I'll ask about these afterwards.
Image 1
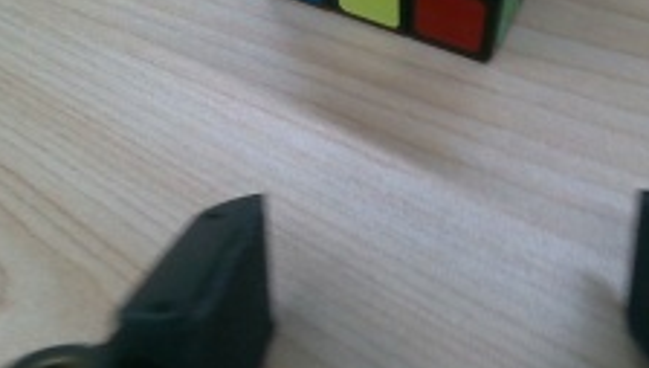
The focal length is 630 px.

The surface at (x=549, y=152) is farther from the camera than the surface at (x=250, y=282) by 3.8 centimetres.
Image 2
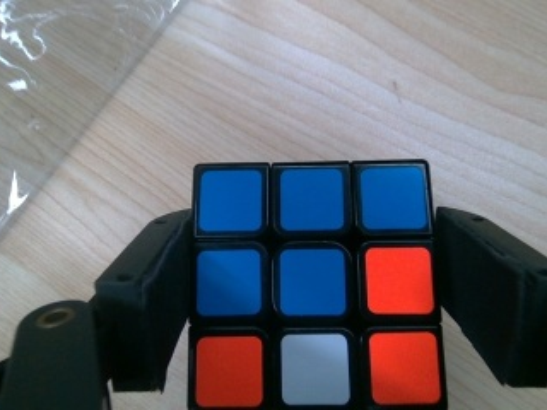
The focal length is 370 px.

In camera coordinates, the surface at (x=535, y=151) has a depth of 14.1 centimetres.
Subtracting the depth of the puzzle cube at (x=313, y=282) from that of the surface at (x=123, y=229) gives 5.8 centimetres.
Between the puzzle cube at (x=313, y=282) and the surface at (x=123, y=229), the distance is 8.9 centimetres.
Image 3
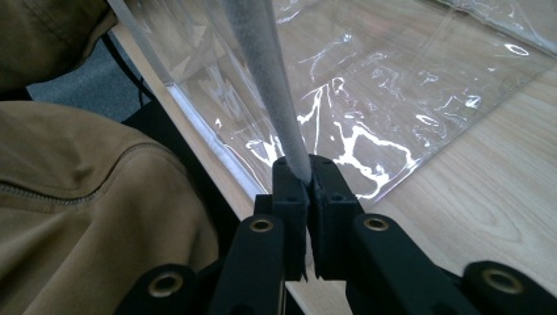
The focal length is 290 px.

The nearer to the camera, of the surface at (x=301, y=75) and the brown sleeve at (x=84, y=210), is the brown sleeve at (x=84, y=210).
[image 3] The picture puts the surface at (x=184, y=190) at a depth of 22.3 centimetres.
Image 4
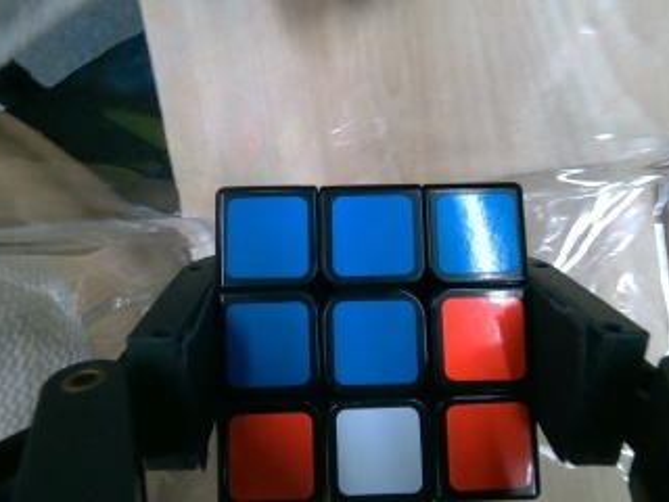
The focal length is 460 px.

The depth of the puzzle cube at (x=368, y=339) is 8.6 centimetres.
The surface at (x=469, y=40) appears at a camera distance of 23.3 centimetres.
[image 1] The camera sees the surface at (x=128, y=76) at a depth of 13.9 centimetres.
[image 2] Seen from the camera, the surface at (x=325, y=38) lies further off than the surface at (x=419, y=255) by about 6.6 centimetres.
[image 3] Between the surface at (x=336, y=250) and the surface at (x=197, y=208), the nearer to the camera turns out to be the surface at (x=336, y=250).
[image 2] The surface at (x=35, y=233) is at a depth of 14.6 centimetres.
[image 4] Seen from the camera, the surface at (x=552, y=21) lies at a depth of 22.8 centimetres.
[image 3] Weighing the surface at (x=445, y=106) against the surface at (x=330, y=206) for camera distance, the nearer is the surface at (x=330, y=206).
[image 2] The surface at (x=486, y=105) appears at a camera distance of 14.5 centimetres.
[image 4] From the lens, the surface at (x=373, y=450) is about 8.3 centimetres away.
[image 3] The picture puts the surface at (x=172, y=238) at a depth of 19.8 centimetres.
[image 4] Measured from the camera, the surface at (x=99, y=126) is 33.8 centimetres away.
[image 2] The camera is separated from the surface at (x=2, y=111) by 15.6 centimetres.
